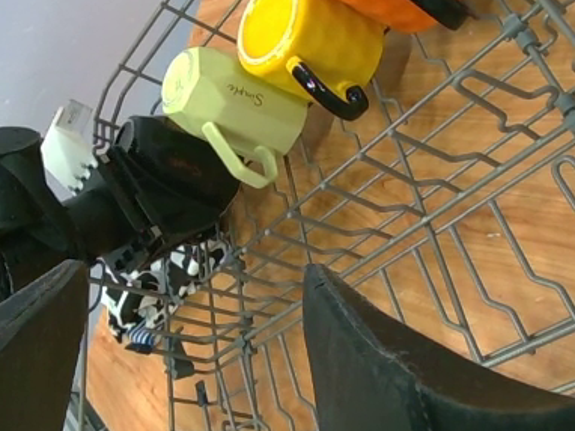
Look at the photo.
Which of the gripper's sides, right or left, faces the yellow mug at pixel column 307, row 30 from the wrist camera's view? right
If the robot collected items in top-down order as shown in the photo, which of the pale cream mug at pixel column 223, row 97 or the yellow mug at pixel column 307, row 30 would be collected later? the pale cream mug
